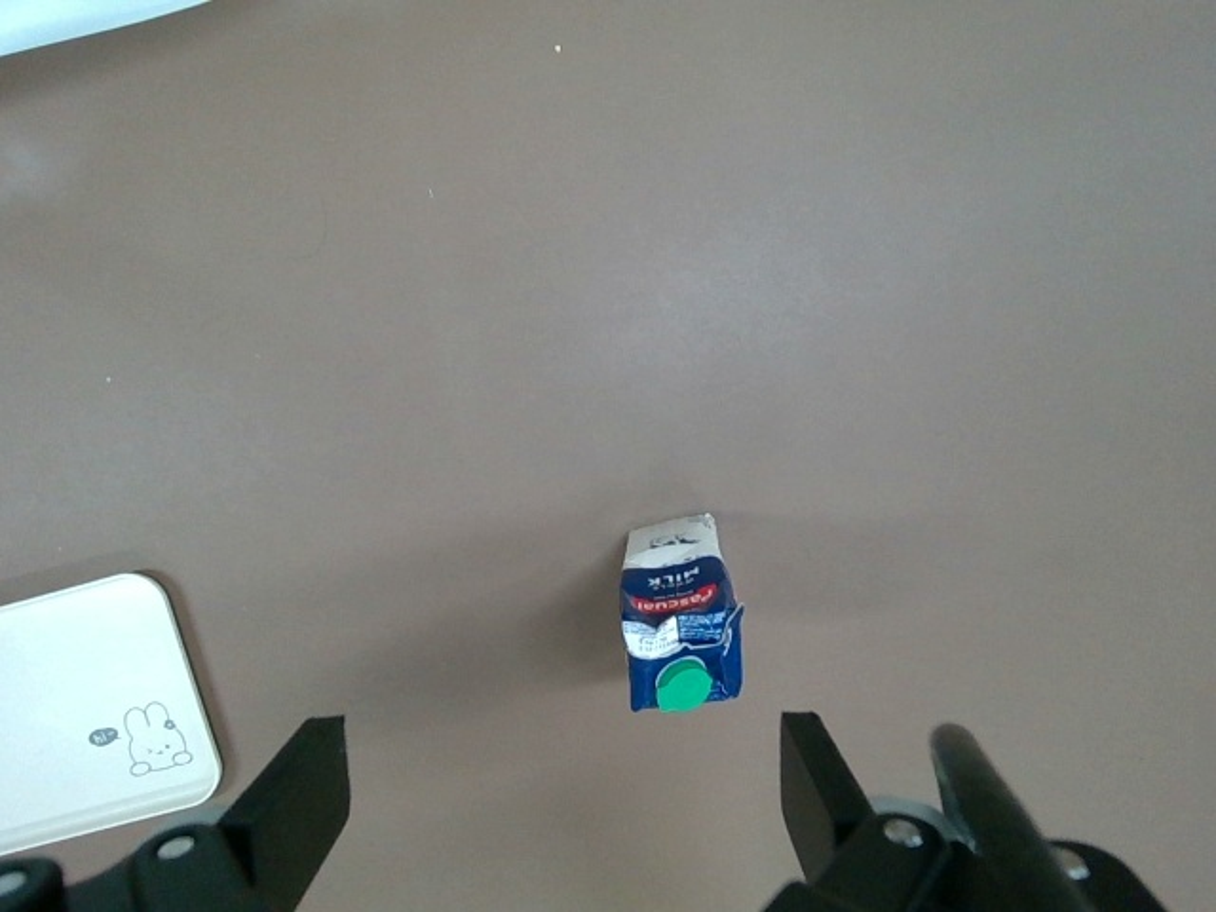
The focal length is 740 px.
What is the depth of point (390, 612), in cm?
64.9
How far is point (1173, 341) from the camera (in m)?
0.603
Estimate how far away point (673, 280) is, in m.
0.614
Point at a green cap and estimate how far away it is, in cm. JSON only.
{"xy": [686, 683], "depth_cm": 43.7}
